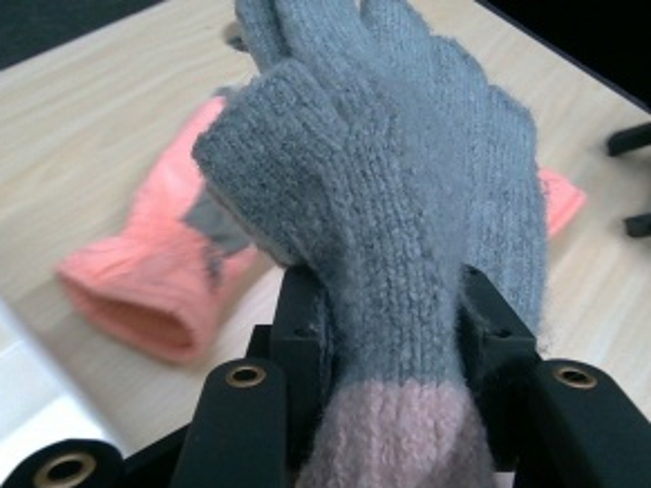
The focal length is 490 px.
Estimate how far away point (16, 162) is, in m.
0.35
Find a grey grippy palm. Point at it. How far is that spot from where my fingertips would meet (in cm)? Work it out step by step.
Where the fingertips would meet: pixel (379, 301), depth ≈ 11.4 cm
Grey grippy palm: pixel (318, 166), depth ≈ 9.3 cm
Ahead = object depth - fingertip depth = 9.3 - 11.4 = -2.1 cm
Right of the fingertips ≈ -1.3 cm
Down from the fingertips ≈ -2.7 cm
Straight-line distance = sqrt(ahead^2 + right^2 + down^2) = sqrt((-2.1)^2 + (-1.3)^2 + (-2.7)^2) = 3.7 cm
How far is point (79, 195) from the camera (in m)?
0.34
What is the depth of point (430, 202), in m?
0.09
